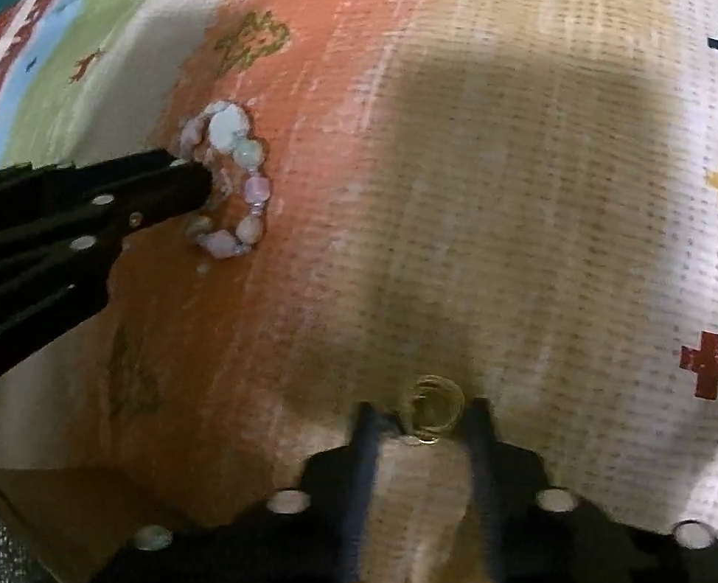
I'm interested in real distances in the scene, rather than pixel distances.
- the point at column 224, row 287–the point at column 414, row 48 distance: 10.7 cm.
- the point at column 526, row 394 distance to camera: 11.2 cm.
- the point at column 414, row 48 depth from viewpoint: 14.5 cm.
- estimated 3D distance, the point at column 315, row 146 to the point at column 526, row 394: 10.4 cm.
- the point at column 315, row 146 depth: 14.9 cm.
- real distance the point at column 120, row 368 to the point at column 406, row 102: 14.5 cm.
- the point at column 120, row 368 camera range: 16.1 cm.
